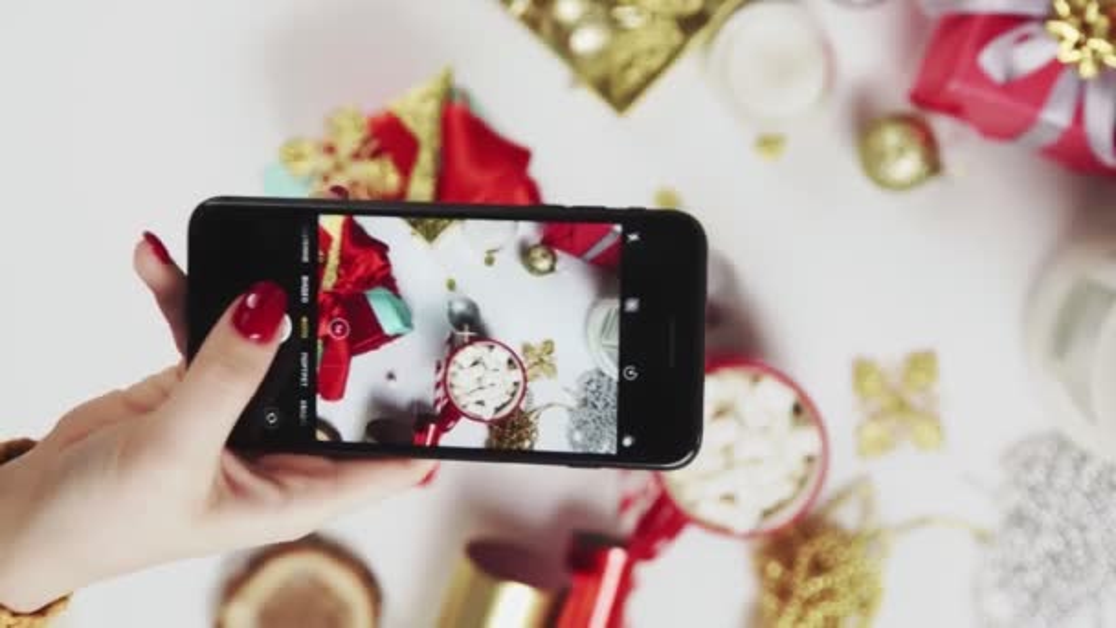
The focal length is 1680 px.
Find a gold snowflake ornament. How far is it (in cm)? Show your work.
Location: (344, 158)
Edges: (285, 144), (401, 177)
Span in pixels = √((401 − 285)² + (177 − 144)²) = 121 px
Actual span ≈ 5.8 cm
Distance from the camera = focal length × actual span / span in pixels = 1680 × 5.8 / 121 = 80.5 cm
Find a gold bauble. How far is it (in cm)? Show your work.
Location: (900, 151)
Edges: (861, 138), (940, 166)
Span in pixels = √((940 − 861)² + (166 − 138)²) = 84 px
Actual span ≈ 4.1 cm
Distance from the camera = focal length × actual span / span in pixels = 1680 × 4.1 / 84 = 82.0 cm
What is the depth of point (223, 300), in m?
0.71
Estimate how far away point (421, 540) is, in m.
0.85
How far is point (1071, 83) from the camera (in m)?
0.78
